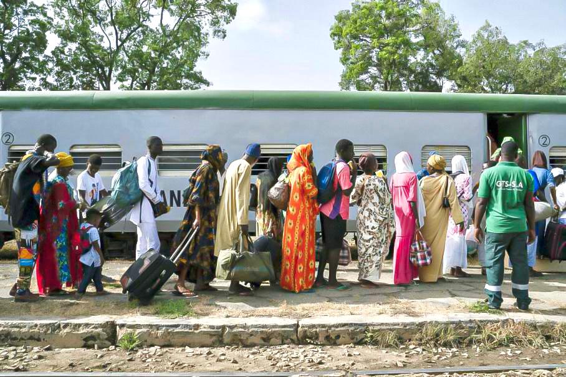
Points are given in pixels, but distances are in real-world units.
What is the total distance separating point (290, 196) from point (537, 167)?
142 inches

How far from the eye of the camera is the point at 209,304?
497 cm

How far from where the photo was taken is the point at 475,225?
4.88 meters

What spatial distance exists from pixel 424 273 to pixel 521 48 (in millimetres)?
24176

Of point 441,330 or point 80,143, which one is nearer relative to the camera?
point 441,330

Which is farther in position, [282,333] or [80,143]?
[80,143]

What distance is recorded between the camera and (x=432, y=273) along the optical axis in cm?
607

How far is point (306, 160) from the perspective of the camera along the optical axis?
5.44m

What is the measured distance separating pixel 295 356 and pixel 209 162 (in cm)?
227

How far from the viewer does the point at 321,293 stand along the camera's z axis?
5.51 m

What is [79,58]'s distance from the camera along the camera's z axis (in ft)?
66.5

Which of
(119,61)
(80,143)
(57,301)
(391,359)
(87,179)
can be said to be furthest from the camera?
(119,61)

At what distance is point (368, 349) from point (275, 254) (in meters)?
1.73

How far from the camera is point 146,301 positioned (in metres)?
4.86

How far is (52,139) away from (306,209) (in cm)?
273

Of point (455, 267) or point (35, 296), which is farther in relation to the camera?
point (455, 267)

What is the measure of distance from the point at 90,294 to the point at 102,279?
0.99 metres

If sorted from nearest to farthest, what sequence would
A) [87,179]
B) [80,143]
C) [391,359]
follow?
[391,359] < [87,179] < [80,143]

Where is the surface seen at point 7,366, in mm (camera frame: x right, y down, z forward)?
(-2060, 1327, 3736)

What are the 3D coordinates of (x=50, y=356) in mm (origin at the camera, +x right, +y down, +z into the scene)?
(-1865, 1347, 4020)

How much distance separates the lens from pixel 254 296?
532cm

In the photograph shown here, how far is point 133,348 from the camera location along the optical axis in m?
4.12

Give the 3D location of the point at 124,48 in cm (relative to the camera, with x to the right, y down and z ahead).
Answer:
(-652, -576, 2056)
